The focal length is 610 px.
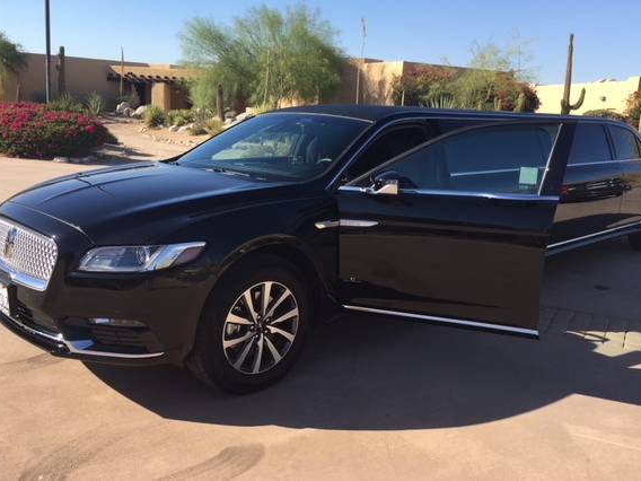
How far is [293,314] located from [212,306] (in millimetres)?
612

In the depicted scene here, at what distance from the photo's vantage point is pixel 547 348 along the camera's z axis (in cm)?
462

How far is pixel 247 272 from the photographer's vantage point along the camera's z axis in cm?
349

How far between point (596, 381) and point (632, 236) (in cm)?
437

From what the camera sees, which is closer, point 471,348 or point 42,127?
point 471,348

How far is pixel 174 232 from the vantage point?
326cm

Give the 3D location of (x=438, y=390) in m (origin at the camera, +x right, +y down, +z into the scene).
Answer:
(0.75, 0.95, 3.86)

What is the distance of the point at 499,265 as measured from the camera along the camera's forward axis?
3.90 m

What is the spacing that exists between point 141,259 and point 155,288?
0.17 meters

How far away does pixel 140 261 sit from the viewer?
10.4 feet

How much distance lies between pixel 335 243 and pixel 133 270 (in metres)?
1.33

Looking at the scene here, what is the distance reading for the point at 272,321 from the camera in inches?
146

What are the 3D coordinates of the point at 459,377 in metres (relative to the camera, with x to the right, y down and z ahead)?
(0.93, 0.91, 4.05)

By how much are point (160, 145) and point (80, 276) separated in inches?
814

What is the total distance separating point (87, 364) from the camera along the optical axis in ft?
13.3

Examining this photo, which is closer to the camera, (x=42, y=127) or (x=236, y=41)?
(x=42, y=127)

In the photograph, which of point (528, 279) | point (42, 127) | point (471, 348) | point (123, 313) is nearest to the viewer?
point (123, 313)

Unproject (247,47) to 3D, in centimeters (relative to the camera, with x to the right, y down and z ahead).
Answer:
(-412, -1090, 3468)

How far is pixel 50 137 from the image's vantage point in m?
15.9

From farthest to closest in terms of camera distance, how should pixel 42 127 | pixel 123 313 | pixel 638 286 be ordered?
1. pixel 42 127
2. pixel 638 286
3. pixel 123 313

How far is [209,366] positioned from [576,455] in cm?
204

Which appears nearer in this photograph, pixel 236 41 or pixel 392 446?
pixel 392 446

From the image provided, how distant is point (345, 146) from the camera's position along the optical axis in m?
4.26
